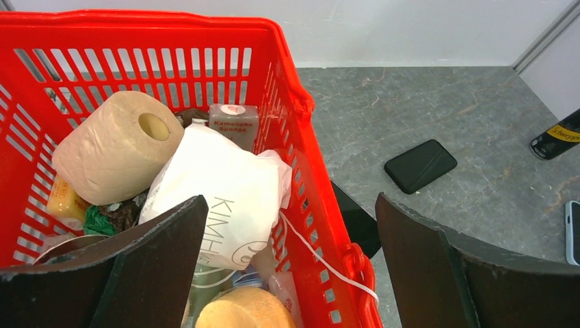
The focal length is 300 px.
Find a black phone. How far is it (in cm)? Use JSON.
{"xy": [425, 162], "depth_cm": 58.1}
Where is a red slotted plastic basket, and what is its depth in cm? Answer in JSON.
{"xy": [206, 61], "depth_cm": 38.4}
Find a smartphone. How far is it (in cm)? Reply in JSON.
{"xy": [359, 220], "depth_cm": 49.1}
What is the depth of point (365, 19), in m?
0.640
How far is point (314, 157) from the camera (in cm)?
26.3
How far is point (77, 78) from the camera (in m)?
0.343
